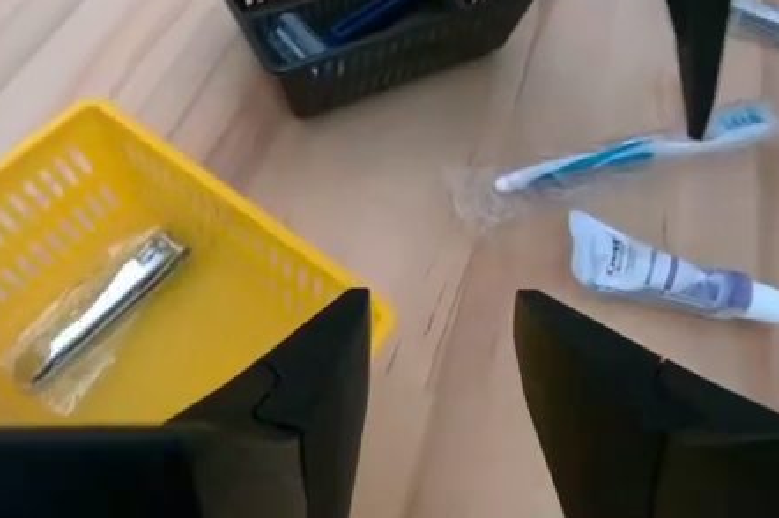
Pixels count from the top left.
[request] Would you be wrong to say the white toothpaste tube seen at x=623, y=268 is in neither the centre nor the right of the picture?
[reply] Yes.
[request] With the camera's rightward direction counted as positive, is the sideways correction the gripper needs to line up with the white toothpaste tube negative or positive?
[reply] Positive.
